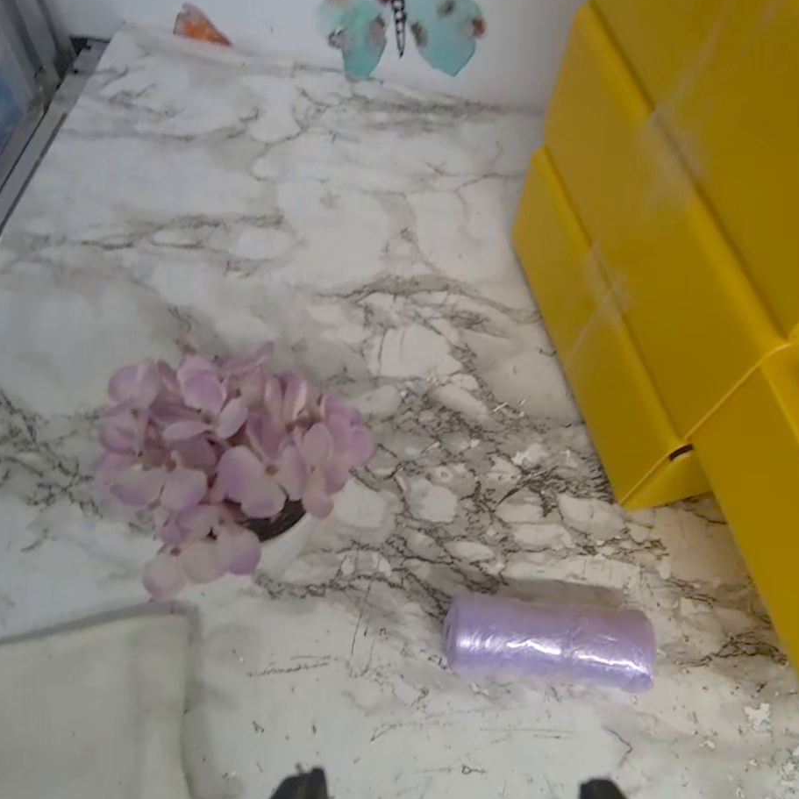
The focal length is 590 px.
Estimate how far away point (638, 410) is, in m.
0.303
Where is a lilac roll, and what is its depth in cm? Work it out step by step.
Position in the image: (505, 638)
Opposite edges: (445, 633), (654, 652)
Size in pixels = √((654 − 445)² + (652 − 633)²) = 210 px
Physical size ≈ 10.2 cm
Distance from the camera = focal length × physical size ÷ size in pixels = 590 × 10.2 ÷ 210 = 28.7 cm
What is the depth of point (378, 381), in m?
0.364
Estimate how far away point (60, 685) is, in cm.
25.9
